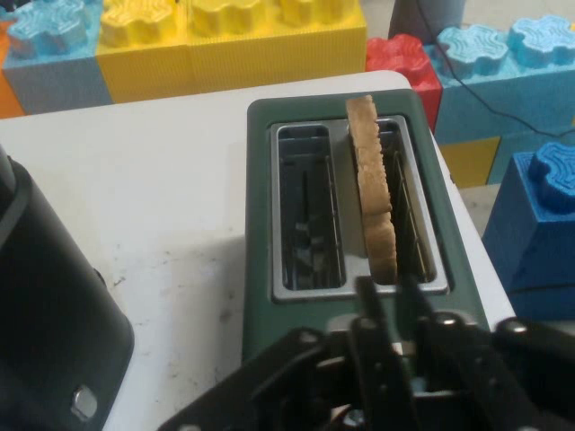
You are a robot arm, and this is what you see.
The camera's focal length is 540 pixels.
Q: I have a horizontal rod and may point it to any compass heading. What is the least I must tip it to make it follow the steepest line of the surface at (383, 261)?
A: Roughly 72°
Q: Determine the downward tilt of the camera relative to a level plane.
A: Roughly 50°
